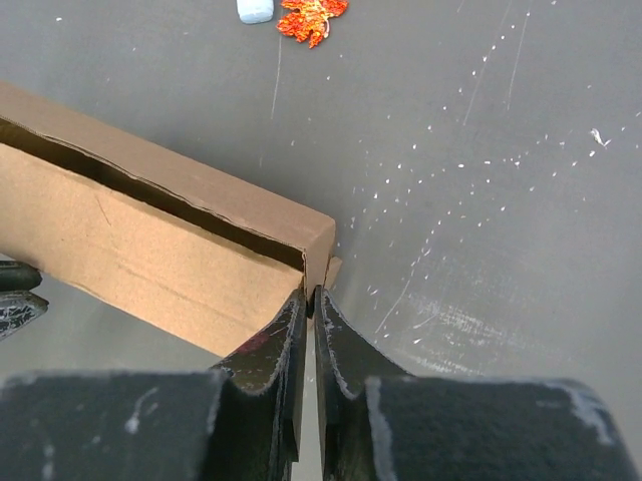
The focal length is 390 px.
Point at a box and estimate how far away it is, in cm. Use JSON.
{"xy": [182, 245], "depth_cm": 15.9}
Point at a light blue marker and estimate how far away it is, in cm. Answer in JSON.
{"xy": [248, 15], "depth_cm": 25.3}
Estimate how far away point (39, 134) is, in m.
0.167
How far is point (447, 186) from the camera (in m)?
0.243
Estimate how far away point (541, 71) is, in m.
0.238
